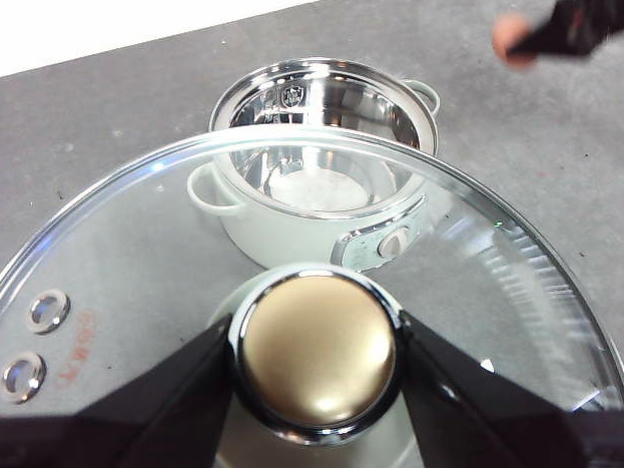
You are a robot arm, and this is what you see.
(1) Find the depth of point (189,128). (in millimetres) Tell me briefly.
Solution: The camera is separated from point (189,128) by 659 millimetres.
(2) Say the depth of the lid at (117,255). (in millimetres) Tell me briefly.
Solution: The camera sees the lid at (117,255) at a depth of 504 millimetres.
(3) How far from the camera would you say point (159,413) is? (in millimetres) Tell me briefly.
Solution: From where the picture was taken, point (159,413) is about 80 millimetres away.
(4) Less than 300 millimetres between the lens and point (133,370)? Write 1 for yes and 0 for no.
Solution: 0
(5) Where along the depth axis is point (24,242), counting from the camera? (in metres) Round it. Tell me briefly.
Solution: Point (24,242) sits 0.54 metres from the camera.
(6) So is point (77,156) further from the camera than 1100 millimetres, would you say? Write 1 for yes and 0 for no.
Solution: 0
